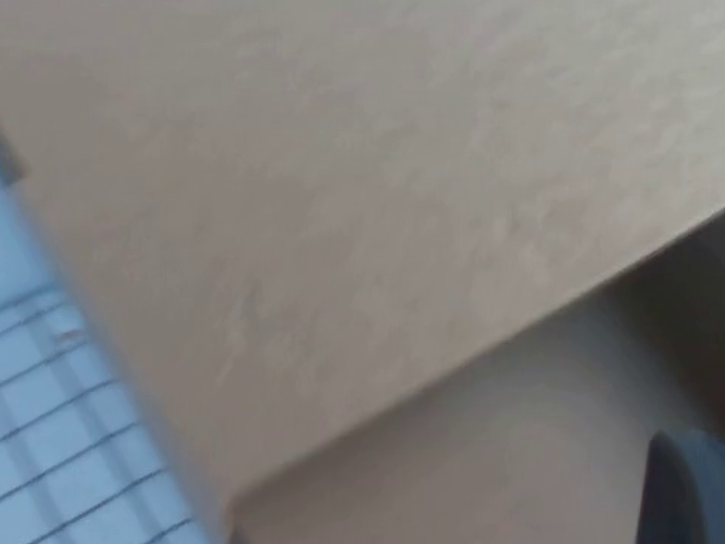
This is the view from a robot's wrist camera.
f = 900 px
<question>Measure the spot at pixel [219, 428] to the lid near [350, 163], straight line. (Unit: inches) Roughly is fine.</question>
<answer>4 in</answer>
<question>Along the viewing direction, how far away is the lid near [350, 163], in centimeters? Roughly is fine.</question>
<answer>32 cm</answer>
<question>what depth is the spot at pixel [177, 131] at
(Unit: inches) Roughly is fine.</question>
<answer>13 in</answer>
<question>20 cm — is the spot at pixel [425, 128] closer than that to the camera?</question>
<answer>no</answer>
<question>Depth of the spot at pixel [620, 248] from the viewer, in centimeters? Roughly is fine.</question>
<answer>29 cm</answer>
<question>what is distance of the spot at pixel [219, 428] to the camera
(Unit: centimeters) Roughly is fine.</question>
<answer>26 cm</answer>
